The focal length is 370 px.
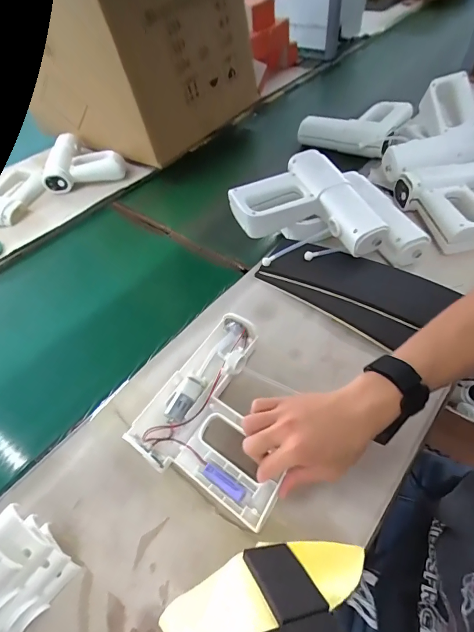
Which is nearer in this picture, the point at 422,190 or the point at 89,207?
the point at 422,190

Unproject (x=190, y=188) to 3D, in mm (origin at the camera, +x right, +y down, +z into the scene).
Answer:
(-121, -333, 954)

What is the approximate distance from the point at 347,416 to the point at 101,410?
0.312 meters

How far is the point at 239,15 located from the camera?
0.760m

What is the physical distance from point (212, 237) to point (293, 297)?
18.38 inches

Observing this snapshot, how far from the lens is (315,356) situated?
0.511 m

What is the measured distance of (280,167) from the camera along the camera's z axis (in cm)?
103.6

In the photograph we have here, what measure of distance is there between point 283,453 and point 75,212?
2.279ft

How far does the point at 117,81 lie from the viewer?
2.307ft

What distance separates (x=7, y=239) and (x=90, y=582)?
640 millimetres

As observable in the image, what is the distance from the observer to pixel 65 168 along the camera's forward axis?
813 millimetres

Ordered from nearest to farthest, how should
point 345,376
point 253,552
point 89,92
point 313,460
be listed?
point 253,552 < point 313,460 < point 345,376 < point 89,92

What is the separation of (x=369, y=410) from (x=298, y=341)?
0.622ft

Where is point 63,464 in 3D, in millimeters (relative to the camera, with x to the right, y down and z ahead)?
(-208, 177, 436)

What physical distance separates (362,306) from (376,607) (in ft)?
1.232

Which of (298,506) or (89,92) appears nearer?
(298,506)

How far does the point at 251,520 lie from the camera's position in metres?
0.358

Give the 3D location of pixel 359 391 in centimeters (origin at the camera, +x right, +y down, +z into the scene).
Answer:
(12.1, 7.4, 36.0)

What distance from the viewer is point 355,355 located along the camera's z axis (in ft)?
1.650

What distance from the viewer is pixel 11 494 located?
418 millimetres

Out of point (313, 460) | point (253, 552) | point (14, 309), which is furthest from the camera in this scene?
point (14, 309)

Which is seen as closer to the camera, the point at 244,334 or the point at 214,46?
the point at 244,334

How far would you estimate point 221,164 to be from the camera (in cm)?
98.3
